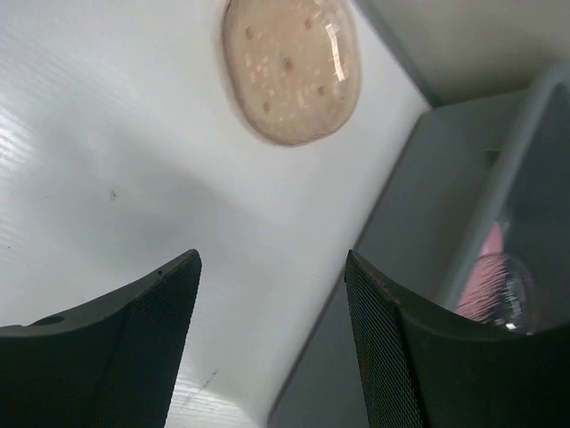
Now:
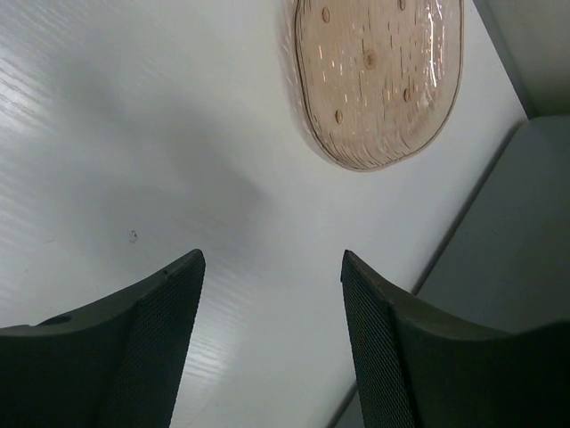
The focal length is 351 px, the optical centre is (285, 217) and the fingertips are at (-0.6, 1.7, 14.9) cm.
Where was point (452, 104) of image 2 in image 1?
[358, 96]
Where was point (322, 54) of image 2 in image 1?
[249, 62]
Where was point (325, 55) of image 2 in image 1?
[251, 62]
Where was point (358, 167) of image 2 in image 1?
[287, 144]
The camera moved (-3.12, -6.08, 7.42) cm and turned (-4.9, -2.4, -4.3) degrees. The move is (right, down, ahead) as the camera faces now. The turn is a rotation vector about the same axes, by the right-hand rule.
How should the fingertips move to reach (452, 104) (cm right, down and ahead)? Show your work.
In image 1: (358, 96)
Lens distortion: small
Corrected for the turn = (358, 96) rotated by (4.9, 2.4, 4.3) degrees = (387, 67)
Disparity in x = 387 − 452 = -65 px
Pixels from centre = 387 − 285 = 102 px
Depth = (focal length × move right − pixels from centre × move ahead) ÷ disparity = (351 × (-3.12) − 102 × 7.42) ÷ (-65) = (-1095.12 − 756.84) ÷ (-65) = -1851.96 ÷ (-65) = 28.5 cm
Right of the camera ≈ 13.8 cm
Down from the camera ≈ -9.3 cm
From the fingertips = (right, down, depth) − fingertips = (13.8, -9.3, 28.5) − (-0.6, 1.7, 14.9) = (14.4, -11.0, 13.6) cm
Would closing now pinch that exact spot? no
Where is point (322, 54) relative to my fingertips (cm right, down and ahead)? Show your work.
In image 1: (249, 62)
Lens distortion: small
Corrected for the turn = (249, 62) rotated by (4.9, 2.4, 4.3) degrees = (276, 23)
Disparity in x = 276 − 322 = -46 px
Pixels from centre = 276 − 285 = -9 px
Depth = (focal length × move right − pixels from centre × move ahead) ÷ disparity = (351 × (-3.12) − (-9) × 7.42) ÷ (-46) = (-1095.12 − (-66.78)) ÷ (-46) = -1028.34 ÷ (-46) = 22.4 cm
Right of the camera = (x − centre x) × depth ÷ focal length = (322 − 285) × 22.4 ÷ 351 = 2.4 cm
Down from the camera = (y − centre y) × depth ÷ focal length = (54 − 217) × 22.4 ÷ 351 = -10.4 cm
From the fingertips = (right, down, depth) − fingertips = (2.4, -10.4, 22.4) − (-0.6, 1.7, 14.9) = (3.0, -12.1, 7.5) cm
Would closing now pinch that exact spot? no
